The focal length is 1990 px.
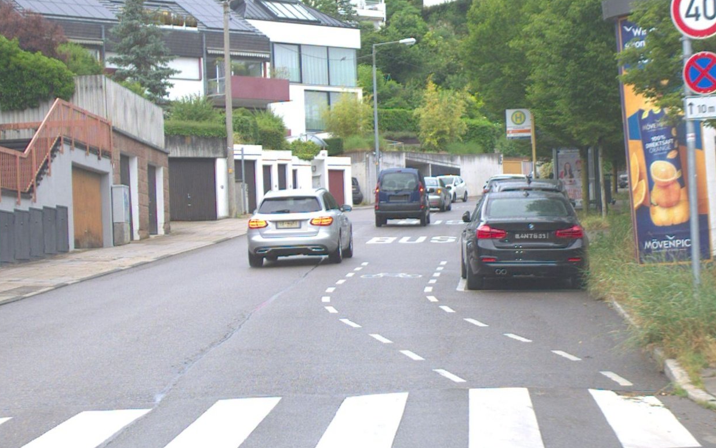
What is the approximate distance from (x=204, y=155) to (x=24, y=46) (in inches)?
855

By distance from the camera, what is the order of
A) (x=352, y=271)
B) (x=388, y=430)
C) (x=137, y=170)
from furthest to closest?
1. (x=137, y=170)
2. (x=352, y=271)
3. (x=388, y=430)

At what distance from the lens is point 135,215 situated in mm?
51660

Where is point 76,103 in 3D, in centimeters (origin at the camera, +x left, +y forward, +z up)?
(649, 4567, 275)

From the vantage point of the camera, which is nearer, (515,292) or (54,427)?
(54,427)

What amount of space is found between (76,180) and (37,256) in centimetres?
417

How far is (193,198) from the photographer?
73.0m

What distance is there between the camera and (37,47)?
51998 millimetres

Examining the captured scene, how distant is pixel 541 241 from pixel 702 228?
3.01m

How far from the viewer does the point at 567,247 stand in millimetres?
28670

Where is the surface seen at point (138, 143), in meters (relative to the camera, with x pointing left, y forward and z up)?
(5.85, 52.99, 2.14)

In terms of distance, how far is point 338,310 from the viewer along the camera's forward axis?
25555 mm

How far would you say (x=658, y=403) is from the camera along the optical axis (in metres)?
16.0

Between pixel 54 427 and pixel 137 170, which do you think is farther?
pixel 137 170

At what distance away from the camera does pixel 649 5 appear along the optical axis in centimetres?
2648

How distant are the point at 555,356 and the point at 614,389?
2604 millimetres

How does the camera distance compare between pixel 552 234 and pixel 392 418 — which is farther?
pixel 552 234

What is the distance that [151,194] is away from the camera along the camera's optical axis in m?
55.5

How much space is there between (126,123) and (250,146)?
22495mm

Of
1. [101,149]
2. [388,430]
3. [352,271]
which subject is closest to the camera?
[388,430]

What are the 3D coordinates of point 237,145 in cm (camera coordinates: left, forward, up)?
(448, 7404, 288)

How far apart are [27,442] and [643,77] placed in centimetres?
1479

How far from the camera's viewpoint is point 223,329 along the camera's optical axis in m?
23.2
